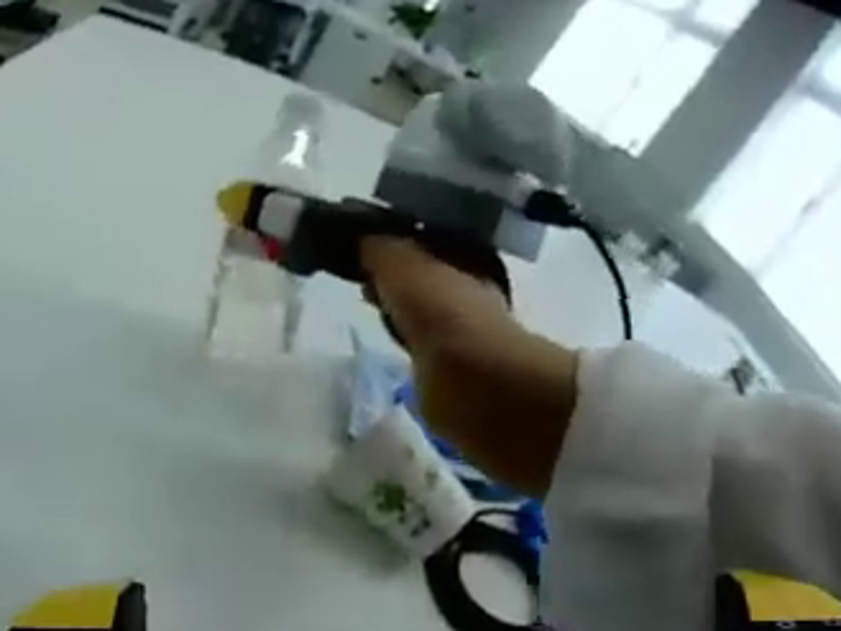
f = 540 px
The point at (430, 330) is 16.8 cm above the table.
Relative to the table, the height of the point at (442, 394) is 15.6 cm.
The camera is 26.9 cm above the table.
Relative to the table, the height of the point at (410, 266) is 17.5 cm.
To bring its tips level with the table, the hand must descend 16.7 cm.
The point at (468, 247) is 19.0 cm above the table.
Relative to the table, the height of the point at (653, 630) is 16.6 cm.
